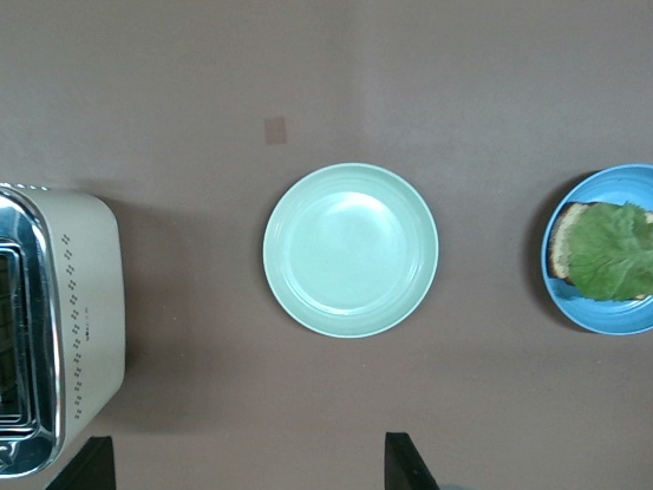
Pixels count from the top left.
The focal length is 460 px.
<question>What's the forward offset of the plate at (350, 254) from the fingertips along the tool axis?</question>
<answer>Still 14.9 inches.</answer>
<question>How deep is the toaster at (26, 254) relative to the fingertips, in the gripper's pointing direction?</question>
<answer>Close to 7.9 inches.</answer>
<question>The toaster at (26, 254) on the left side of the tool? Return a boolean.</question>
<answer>True</answer>
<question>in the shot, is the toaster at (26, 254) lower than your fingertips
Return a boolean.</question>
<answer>False.</answer>
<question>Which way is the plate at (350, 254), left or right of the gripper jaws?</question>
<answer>Right for the plate at (350, 254).</answer>
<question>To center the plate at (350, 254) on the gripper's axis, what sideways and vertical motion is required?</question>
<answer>Shift 3.6 inches to the right and 2.0 inches up.</answer>
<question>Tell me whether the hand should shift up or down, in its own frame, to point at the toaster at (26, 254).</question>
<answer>It's up in the gripper's frame.</answer>
